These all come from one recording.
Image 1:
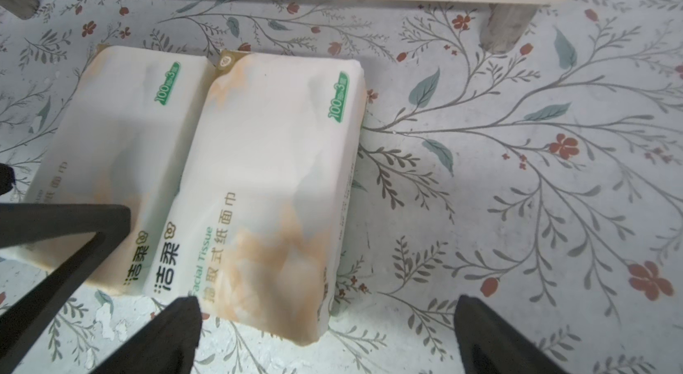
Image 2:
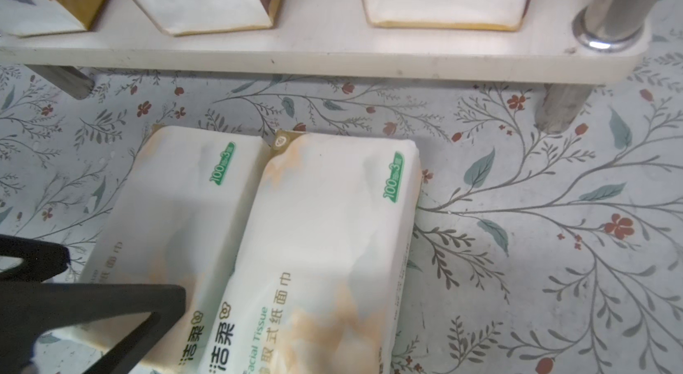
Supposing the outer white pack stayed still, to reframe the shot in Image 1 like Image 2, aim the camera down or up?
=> up
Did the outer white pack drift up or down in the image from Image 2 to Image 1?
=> up
